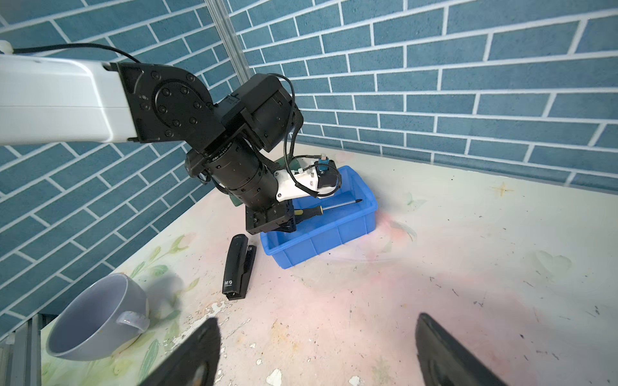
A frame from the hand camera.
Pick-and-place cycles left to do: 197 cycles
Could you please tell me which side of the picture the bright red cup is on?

The cup is on the left side, but it is grey rather than bright red.

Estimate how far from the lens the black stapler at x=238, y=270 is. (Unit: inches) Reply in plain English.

I'd estimate 14.6 in.

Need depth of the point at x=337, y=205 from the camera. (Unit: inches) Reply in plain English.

16.5 in.

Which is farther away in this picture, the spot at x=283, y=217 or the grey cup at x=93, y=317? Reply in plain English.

The grey cup at x=93, y=317 is the more distant one.

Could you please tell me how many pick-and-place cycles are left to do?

There are 197 cycles left to do.

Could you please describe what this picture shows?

A black and white robot arm reaches over an open blue bin on a pale, patterned table, with a black stapler and a grey cup nearby and a blue brick-patterned wall behind.

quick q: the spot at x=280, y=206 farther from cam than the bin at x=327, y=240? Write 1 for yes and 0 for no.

0

